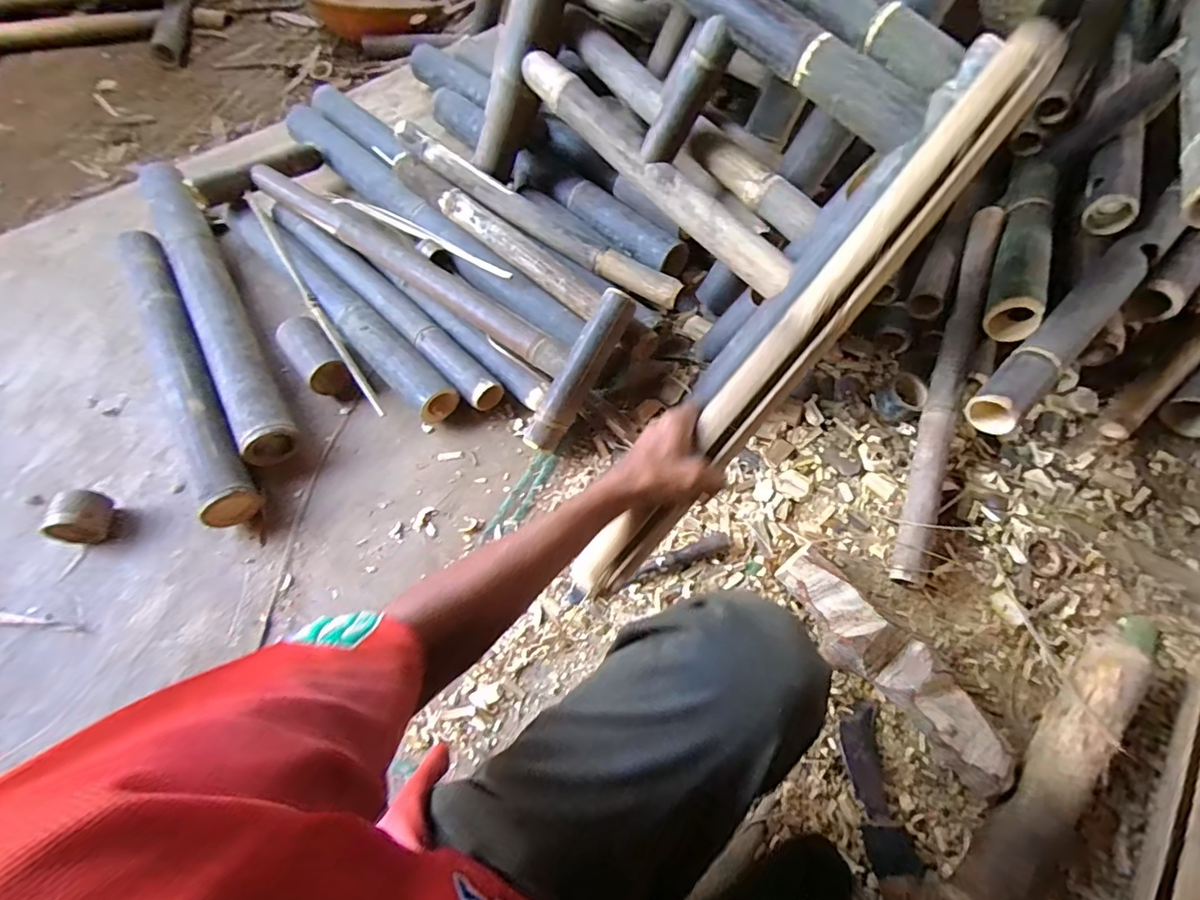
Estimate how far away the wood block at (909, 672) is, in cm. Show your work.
Edge pixels: (778, 568), (1012, 780)
True size ≈ 40.9 cm
Apparent size = √((1012 − 778)² + (780 − 568)²) = 316 px
Focal length ≈ 520 px
Depth = focal length × true size / apparent size = 520 × 40.9 / 316 = 67.3 cm
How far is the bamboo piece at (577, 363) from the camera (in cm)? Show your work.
Edge pixels: (623, 292), (534, 449)
True size ≈ 27.9 cm
Apparent size = √((623 − 534)² + (449 − 292)²) = 180 px
Depth = focal length × true size / apparent size = 520 × 27.9 / 180 = 80.6 cm
